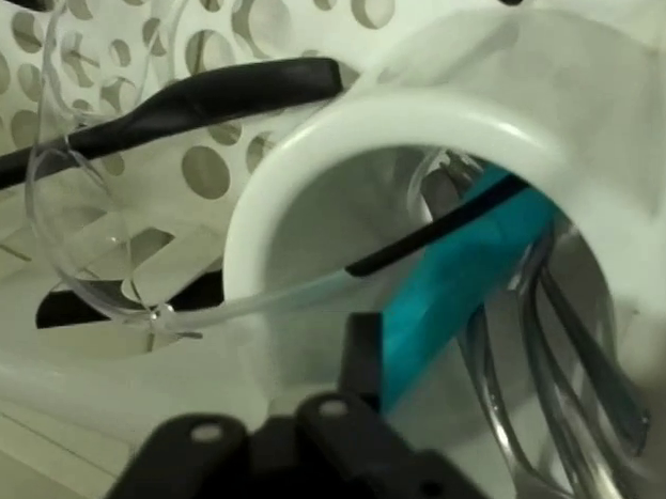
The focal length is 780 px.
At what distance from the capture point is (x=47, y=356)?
0.265m

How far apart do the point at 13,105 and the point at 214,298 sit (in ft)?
0.473

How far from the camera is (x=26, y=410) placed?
458 mm

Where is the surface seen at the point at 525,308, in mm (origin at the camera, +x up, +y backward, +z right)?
(-18, -234, 58)

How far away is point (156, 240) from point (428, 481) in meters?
0.243

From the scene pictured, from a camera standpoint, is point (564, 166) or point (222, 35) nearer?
point (564, 166)

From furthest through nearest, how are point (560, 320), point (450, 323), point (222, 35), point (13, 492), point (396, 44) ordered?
point (13, 492), point (222, 35), point (396, 44), point (560, 320), point (450, 323)

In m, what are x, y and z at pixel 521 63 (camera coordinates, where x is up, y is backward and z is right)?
(0.049, -0.203, 0.049)

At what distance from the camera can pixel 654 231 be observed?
0.161 m

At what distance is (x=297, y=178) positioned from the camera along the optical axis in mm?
195

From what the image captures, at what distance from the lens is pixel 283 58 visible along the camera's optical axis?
0.294m

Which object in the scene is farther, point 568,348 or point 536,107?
point 568,348

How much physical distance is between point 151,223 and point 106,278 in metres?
0.052

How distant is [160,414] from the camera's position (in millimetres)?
246

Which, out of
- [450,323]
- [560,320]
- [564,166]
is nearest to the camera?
[564,166]

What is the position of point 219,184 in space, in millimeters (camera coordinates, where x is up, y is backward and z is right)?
(27, -330, -46)

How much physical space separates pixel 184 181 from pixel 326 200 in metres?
0.135

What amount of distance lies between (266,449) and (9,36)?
0.925 ft

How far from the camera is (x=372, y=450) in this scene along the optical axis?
10.6 cm

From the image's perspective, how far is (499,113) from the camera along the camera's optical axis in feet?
0.558

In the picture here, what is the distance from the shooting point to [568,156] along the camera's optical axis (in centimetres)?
16.5

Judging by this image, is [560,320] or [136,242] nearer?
[560,320]

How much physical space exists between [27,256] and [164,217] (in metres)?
0.111
